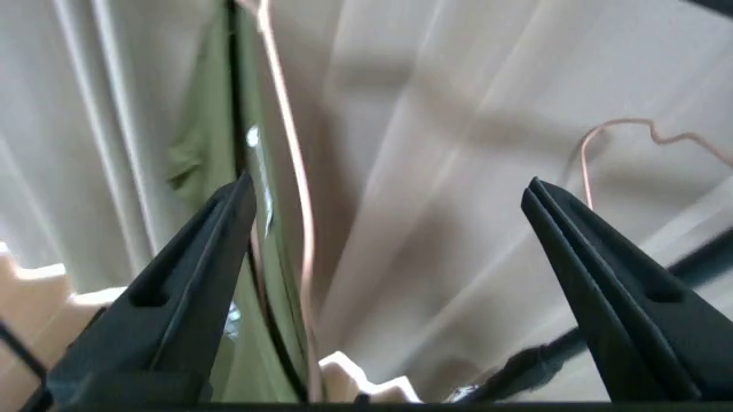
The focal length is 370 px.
Question: Along the viewing direction, how far away is the surface at column 174, row 118?
Answer: 50.7 cm.

Question: Depth comparison between the surface at column 459, row 375 and the surface at column 107, row 79: which is farther?
Answer: The surface at column 459, row 375.

Question: What depth does the camera see the surface at column 112, row 215 at?
Answer: 68.7 cm.

Question: camera to the surface at column 36, row 228 distance pls
Answer: 80.4 cm.

Question: I want to know how far the surface at column 601, row 85 is from the camera.
Answer: 42.2 cm.

Question: What's the spatial distance between the surface at column 72, row 196 and the surface at column 112, row 215?
Answer: 7.1 cm.

